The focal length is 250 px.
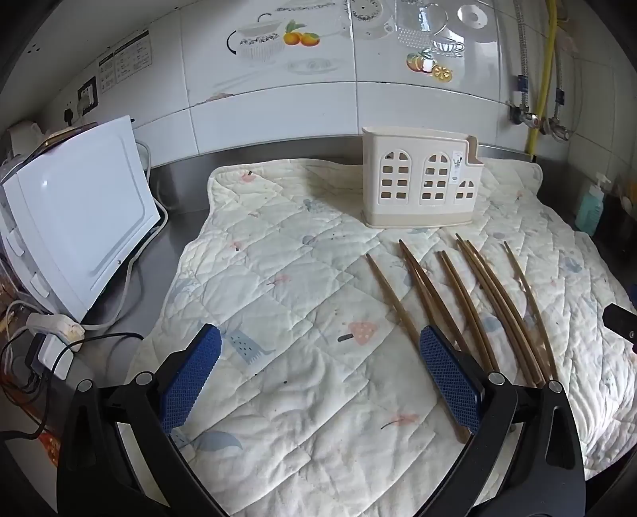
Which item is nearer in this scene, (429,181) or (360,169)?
(429,181)

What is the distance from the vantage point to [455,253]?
297mm

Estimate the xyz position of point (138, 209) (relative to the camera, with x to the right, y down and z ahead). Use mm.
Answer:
(-347, -90, 367)

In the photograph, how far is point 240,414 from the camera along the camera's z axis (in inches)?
6.29

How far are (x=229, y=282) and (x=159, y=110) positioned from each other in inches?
16.51

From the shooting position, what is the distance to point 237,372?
0.632 ft

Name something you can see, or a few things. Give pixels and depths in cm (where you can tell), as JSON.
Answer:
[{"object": "steel counter", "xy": [179, 199], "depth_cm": 48.1}, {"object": "chopsticks", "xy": [470, 302], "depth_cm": 22.4}, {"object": "white appliance", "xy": [80, 223]}, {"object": "holder", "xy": [420, 187], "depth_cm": 31.9}]

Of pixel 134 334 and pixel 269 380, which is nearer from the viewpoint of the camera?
pixel 269 380

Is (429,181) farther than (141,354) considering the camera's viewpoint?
Yes

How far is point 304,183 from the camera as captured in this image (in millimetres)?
447

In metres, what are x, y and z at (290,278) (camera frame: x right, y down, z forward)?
(-0.035, 0.025, 0.284)

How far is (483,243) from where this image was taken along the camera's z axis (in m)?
0.32

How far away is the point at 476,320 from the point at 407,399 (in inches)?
4.34

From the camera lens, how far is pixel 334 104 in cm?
39.3

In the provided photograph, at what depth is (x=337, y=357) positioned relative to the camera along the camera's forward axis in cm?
20.1

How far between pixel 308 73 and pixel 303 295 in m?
0.39

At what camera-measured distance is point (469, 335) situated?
0.659ft

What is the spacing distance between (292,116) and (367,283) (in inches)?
13.46
